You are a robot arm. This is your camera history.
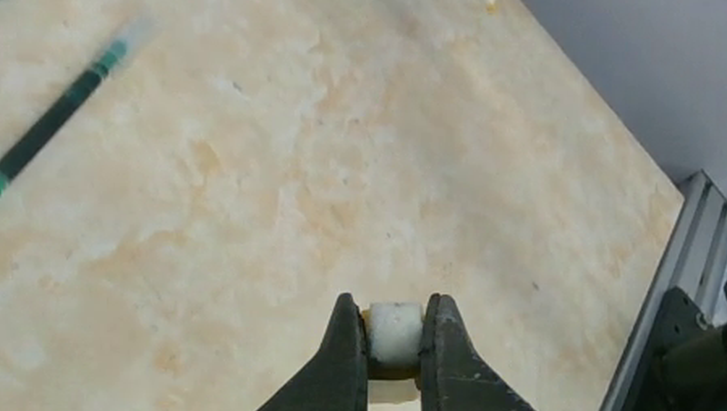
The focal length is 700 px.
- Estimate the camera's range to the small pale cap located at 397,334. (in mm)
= 123
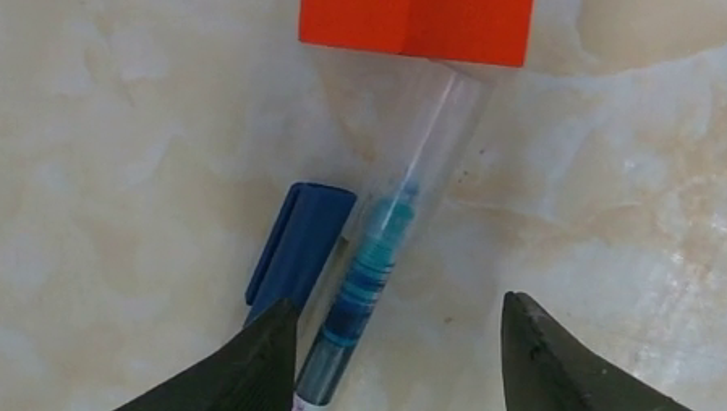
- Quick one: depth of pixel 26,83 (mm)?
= 162
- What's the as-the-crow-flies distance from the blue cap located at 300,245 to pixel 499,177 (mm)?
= 46
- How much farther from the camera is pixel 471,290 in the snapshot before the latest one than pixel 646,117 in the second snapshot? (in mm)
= 291
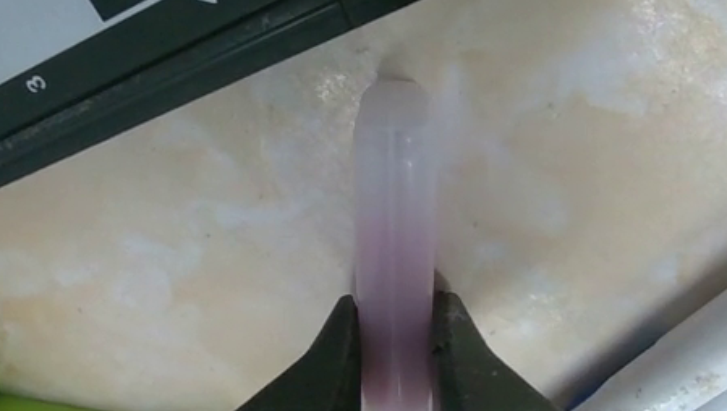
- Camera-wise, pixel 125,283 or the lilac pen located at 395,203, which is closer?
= lilac pen located at 395,203
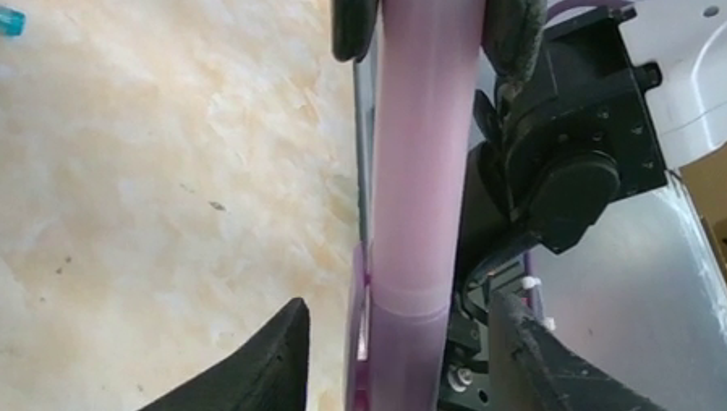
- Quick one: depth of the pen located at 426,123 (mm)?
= 102
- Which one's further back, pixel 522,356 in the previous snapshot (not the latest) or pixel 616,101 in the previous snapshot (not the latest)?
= pixel 522,356 in the previous snapshot (not the latest)
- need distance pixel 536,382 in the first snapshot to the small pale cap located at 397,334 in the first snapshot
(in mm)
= 335
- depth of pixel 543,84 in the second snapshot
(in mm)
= 149
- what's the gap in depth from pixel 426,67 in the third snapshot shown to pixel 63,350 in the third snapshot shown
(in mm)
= 58
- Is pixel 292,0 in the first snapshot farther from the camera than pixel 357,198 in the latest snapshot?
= yes
